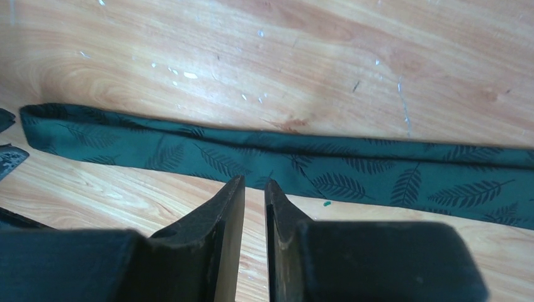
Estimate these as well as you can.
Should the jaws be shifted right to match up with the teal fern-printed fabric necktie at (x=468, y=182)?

Yes.

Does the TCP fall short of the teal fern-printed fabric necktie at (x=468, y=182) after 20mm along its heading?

No.

